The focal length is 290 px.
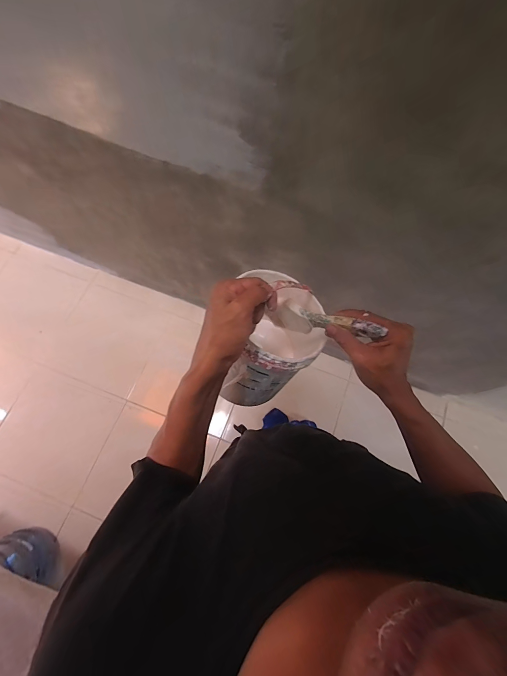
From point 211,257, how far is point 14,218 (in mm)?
1078

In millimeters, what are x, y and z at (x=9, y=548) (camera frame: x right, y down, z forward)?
(-859, 739, 1026)

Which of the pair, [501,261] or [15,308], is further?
[15,308]

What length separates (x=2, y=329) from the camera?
145.9 centimetres

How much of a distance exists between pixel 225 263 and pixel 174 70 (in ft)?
1.89

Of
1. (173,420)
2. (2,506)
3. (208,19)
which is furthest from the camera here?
(2,506)

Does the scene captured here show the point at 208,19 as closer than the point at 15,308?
Yes

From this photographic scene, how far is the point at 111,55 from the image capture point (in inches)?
20.69

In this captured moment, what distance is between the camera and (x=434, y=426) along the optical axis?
0.40m

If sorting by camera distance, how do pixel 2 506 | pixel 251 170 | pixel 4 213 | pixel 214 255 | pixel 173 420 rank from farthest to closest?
pixel 4 213 → pixel 2 506 → pixel 214 255 → pixel 251 170 → pixel 173 420

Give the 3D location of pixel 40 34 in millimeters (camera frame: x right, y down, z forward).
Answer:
(-396, -563, 541)

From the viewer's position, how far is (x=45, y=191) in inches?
43.09

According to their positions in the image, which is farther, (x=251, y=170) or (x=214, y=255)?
(x=214, y=255)

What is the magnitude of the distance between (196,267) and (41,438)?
106.7cm

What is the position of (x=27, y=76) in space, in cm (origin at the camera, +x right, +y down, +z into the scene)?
(-48.7, -56.2, 62.8)

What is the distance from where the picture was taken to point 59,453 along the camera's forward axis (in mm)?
1337

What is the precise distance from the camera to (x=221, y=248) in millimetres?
980

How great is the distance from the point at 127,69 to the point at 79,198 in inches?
25.65

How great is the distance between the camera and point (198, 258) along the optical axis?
3.578 feet

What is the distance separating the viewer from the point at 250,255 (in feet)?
3.13

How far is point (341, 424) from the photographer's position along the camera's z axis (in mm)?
1310

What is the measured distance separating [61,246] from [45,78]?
3.329ft

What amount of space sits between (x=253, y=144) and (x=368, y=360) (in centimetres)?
51.1
